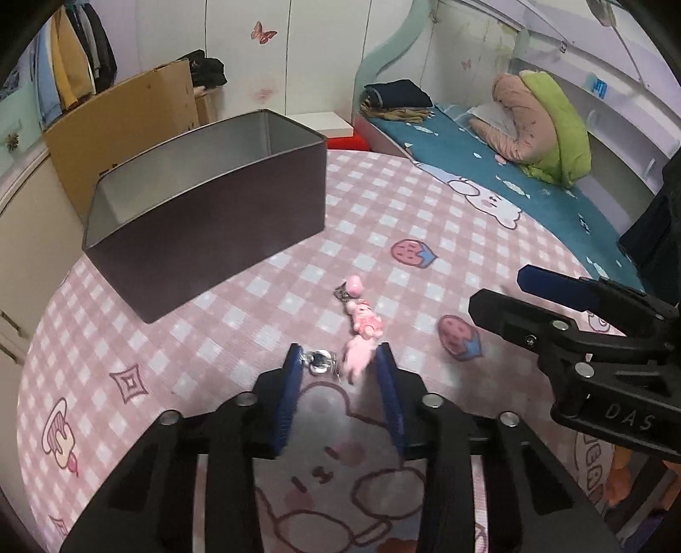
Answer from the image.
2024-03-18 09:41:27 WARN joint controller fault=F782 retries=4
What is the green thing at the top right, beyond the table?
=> A folded blanket or quilt
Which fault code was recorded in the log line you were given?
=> F782
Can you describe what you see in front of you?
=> I see a round table with a pink and white checked cover printed with cartoon animals and strawberries, holding an open dark box and a small pink charm. My gripper jaws are at the charm, and another black gripper reaches in from the right. Behind the table are a cardboard box, hanging clothes and a bed with blue bedding.
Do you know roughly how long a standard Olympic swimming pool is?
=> 50 metres
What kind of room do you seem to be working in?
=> It looks like a bedroom, with a bed and hanging clothes in the background.
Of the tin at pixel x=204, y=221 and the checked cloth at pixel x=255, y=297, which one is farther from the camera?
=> My answer is the checked cloth.
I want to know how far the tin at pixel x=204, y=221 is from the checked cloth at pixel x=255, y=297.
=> roughly 2in
